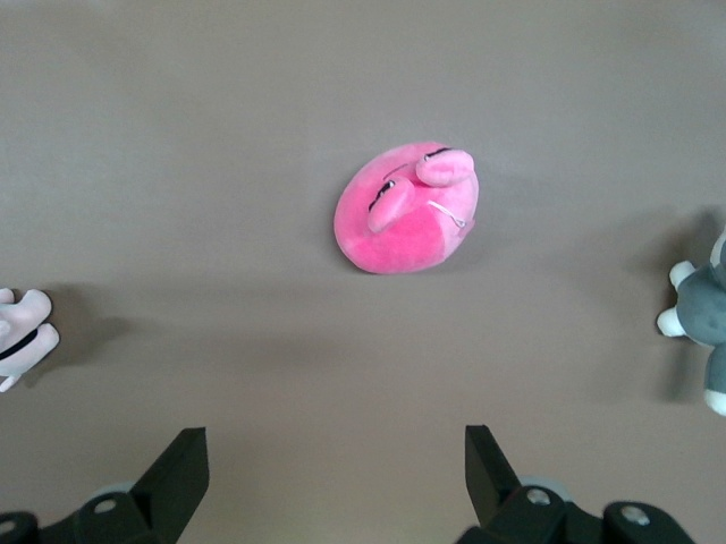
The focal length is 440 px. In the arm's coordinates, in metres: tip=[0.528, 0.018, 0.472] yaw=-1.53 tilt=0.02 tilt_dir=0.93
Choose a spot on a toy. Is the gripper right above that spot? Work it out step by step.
Toy: at (404, 212)
Where the gripper would land: (359, 281)
Error right in the image ≈ 0.053 m
Error up in the image ≈ 0.092 m
Image right, in the arm's axes = (cos(yaw), sin(yaw)) = (cos(-1.53), sin(-1.53)) = (0.041, -0.999)
Image up, in the arm's axes = (-sin(yaw), cos(yaw)) = (0.999, 0.041)
Move = error right × image right + error up × image up = 0.053 × (0.041, -0.999) + 0.092 × (0.999, 0.041) = (0.094, -0.049) m
New position = tip + move = (0.528, 0.018) + (0.094, -0.049) = (0.622, -0.031) m
Length of the move = √(0.094² + (-0.049)²) = 0.106 m
Lined up (within 0.02 m)? 0.106 ≥ 0.02, so no
